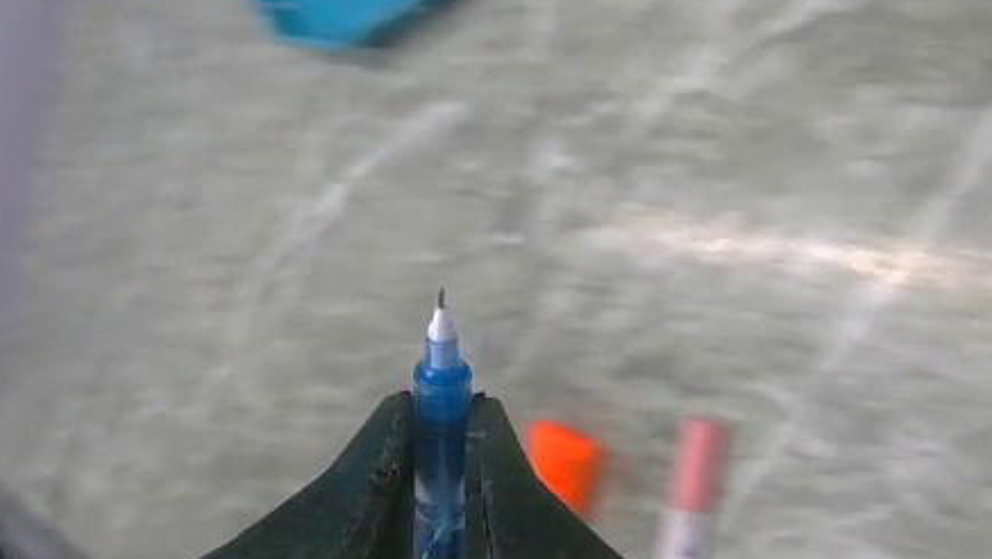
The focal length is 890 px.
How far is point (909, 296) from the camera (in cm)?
27.0
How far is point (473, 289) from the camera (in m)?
0.388
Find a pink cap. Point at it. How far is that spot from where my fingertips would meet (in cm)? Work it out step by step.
Where the fingertips would meet: at (441, 418), depth ≈ 14.9 cm
Pink cap: at (700, 460), depth ≈ 30.1 cm
Ahead = object depth - fingertip depth = 30.1 - 14.9 = 15.2 cm
Right of the fingertips ≈ 8.2 cm
Down from the fingertips ≈ 3.3 cm
Total distance = √(ahead² + right² + down²) = √(15.2² + 8.2² + 3.3²) = 17.6 cm
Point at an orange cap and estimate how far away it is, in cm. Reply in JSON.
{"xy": [564, 457], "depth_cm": 32.9}
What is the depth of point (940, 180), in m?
0.268
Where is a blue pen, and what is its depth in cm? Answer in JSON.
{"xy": [443, 378], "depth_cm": 13.1}
